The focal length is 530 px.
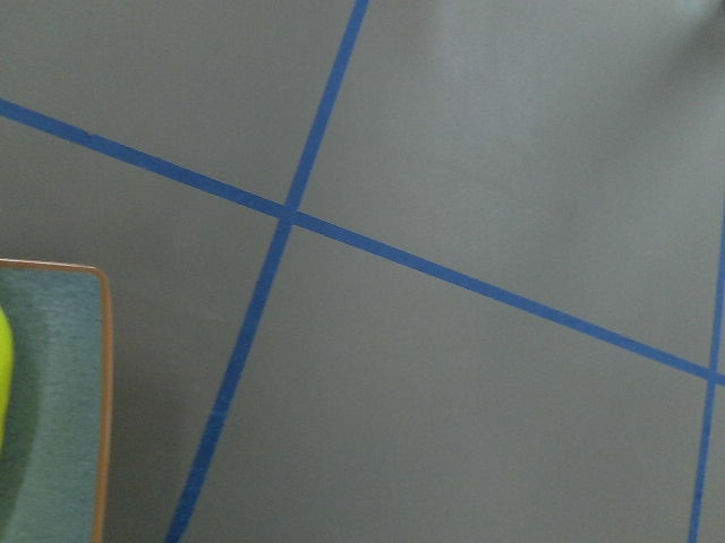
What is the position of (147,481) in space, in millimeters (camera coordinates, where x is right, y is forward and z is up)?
(-127, 309, -123)

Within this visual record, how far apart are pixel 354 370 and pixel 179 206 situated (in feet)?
0.521

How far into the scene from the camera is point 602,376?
427 mm

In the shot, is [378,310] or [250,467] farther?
[378,310]

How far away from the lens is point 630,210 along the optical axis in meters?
0.464

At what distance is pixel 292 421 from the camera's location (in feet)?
1.124

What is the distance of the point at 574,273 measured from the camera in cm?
43.4

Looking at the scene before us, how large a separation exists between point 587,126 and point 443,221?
175 mm

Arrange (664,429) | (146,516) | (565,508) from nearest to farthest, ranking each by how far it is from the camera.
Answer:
1. (146,516)
2. (565,508)
3. (664,429)

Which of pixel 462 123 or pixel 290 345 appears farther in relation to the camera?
pixel 462 123

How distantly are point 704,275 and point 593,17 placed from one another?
0.851 feet

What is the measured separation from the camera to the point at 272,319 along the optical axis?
0.348m

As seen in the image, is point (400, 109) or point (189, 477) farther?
point (400, 109)

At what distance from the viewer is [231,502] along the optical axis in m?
0.323

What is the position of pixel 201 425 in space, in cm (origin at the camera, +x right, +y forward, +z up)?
(-9.9, 32.4, -9.4)

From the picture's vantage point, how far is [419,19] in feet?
1.387

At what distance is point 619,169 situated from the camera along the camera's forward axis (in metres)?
0.467

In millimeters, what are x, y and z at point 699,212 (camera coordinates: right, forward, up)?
(316, 492, 58)

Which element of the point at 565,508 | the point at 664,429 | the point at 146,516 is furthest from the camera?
the point at 664,429

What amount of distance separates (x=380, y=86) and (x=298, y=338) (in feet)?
0.660

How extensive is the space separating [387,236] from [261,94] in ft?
0.442

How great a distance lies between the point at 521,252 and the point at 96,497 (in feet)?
1.081

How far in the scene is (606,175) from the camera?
18.17 inches
